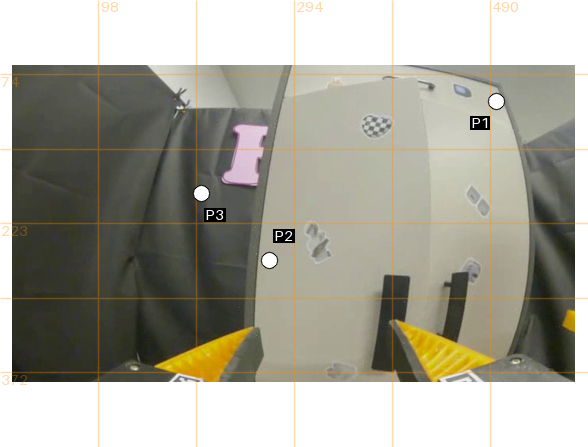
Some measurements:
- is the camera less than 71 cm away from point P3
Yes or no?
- no
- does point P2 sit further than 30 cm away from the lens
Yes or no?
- yes
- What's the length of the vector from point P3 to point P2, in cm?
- 96.0 cm
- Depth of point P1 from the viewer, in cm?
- 42.0 cm
